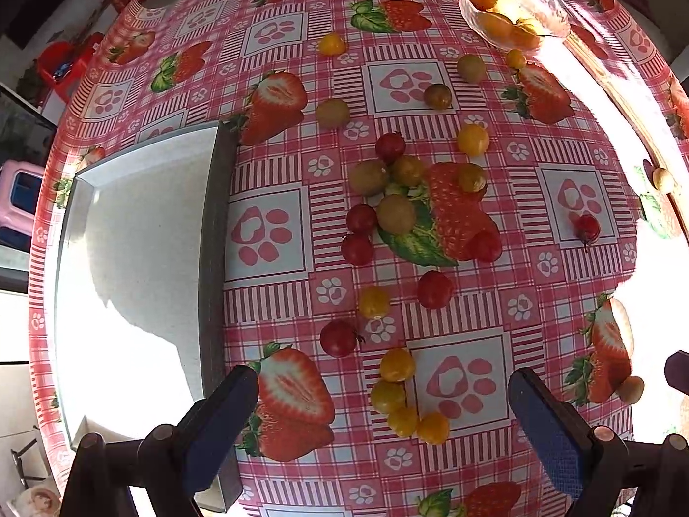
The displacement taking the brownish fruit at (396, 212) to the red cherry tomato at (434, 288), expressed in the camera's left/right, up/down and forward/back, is 2 cm to the right, 5 cm down and 0 cm back.
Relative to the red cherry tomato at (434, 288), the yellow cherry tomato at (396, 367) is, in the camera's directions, 2 cm to the left, 4 cm down and 1 cm back.
